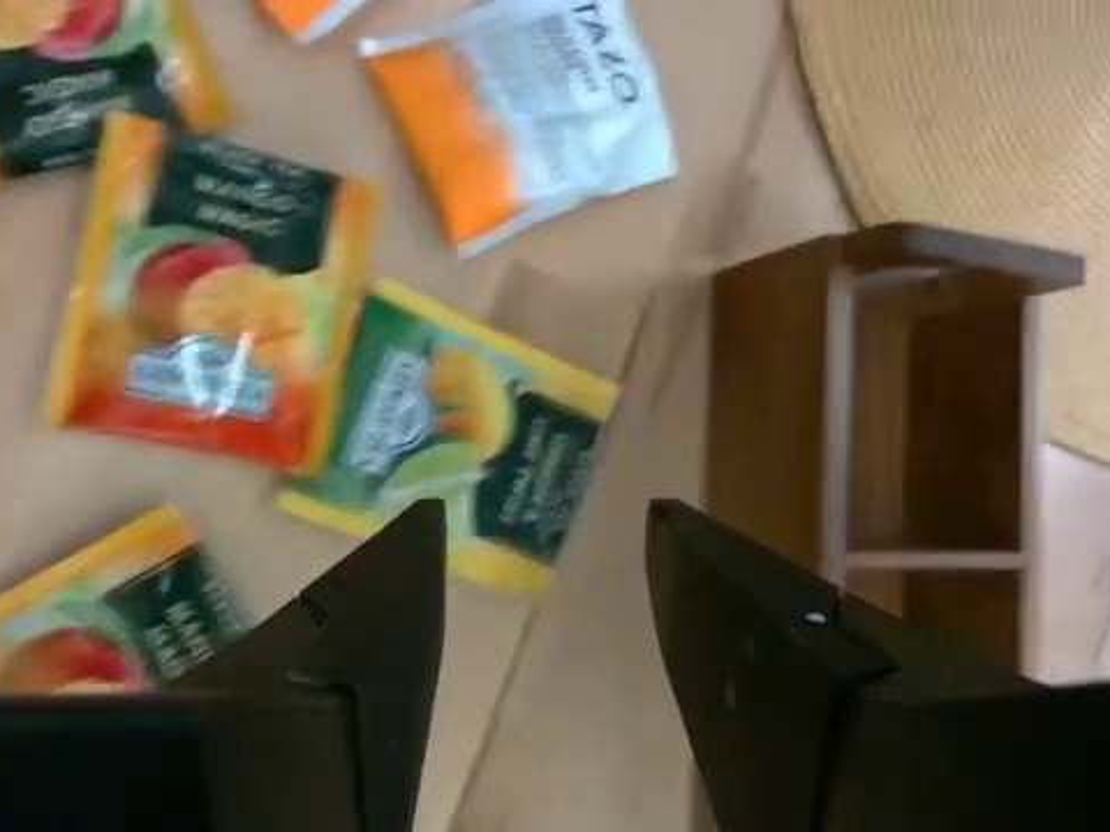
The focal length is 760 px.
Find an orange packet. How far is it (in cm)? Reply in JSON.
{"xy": [220, 278], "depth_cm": 18.3}
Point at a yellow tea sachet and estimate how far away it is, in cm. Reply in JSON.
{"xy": [19, 68], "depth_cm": 17.2}
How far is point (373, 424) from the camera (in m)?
0.197
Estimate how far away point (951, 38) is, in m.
0.271
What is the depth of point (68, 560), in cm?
17.4
